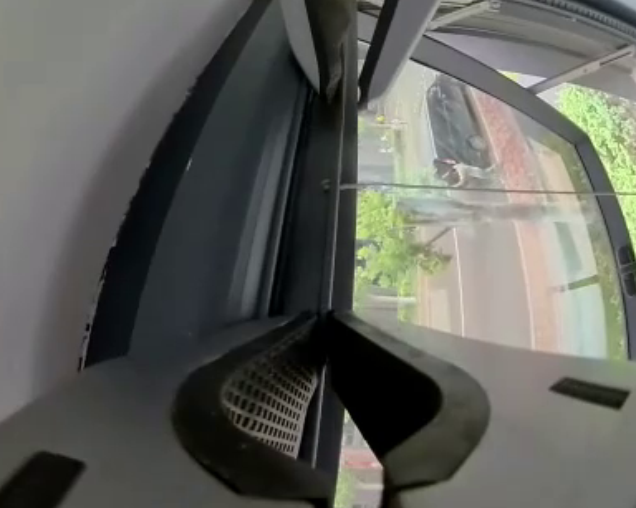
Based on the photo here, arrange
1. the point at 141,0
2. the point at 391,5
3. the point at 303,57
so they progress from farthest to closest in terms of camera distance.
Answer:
the point at 303,57 → the point at 391,5 → the point at 141,0

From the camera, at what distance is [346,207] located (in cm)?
12.3

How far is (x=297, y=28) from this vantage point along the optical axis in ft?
0.346

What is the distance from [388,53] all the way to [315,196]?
88 mm

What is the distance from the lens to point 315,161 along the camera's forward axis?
126mm

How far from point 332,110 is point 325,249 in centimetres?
8.3

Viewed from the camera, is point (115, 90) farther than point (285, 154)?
No

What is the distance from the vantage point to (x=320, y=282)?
117 mm

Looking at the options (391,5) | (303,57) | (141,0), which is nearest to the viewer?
(141,0)

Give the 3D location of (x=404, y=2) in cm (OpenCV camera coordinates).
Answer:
(4.5, -12.2, 8.0)

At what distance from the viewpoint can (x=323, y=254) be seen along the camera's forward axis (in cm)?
11.9

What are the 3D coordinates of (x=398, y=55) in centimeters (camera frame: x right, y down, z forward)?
(4.4, -10.3, 10.1)

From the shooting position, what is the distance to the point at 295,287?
117 mm

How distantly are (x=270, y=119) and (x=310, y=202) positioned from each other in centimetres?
5.2

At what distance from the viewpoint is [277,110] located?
0.123m

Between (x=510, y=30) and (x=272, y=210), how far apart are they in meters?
0.528

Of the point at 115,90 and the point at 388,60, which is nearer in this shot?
the point at 115,90

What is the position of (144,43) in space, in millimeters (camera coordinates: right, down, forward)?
(-83, -92, 75)

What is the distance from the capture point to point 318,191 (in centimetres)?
12.4

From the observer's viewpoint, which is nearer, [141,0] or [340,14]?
[141,0]

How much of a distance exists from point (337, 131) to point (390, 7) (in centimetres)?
7.6

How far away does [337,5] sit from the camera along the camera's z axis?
102 mm

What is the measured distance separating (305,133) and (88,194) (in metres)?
0.109
